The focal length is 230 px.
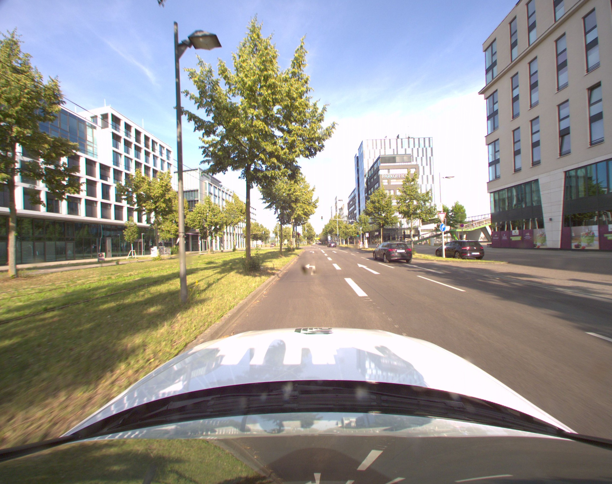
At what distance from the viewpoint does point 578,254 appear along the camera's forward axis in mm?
16847

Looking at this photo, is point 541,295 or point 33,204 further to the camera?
point 33,204

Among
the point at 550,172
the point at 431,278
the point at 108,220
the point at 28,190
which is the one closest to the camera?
the point at 431,278

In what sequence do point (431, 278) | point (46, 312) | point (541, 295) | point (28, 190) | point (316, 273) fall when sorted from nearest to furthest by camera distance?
point (46, 312) → point (541, 295) → point (431, 278) → point (316, 273) → point (28, 190)

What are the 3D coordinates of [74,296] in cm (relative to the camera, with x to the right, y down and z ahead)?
(-690, 161, 671)

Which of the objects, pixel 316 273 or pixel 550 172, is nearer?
pixel 316 273

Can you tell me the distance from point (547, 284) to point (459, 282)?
2603mm

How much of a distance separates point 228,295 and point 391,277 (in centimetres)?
635

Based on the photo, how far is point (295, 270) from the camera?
12.0m

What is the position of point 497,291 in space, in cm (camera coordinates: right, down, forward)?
(548, 146, 671)

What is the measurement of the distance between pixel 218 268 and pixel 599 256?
79.4 feet

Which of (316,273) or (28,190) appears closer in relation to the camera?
(316,273)

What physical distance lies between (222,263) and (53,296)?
9.66 m

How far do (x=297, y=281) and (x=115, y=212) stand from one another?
2011 inches

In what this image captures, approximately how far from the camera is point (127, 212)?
153 ft

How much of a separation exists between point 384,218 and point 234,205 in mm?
25639

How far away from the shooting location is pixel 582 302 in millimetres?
5408

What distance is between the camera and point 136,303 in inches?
222

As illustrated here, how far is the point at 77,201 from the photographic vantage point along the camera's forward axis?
36568 mm

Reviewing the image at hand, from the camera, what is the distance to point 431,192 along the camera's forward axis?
20.2 meters

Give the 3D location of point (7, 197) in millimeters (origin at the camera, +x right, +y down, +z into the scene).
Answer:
(-37330, -5265, 28270)

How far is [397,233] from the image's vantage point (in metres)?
68.9

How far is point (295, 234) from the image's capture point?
132 feet
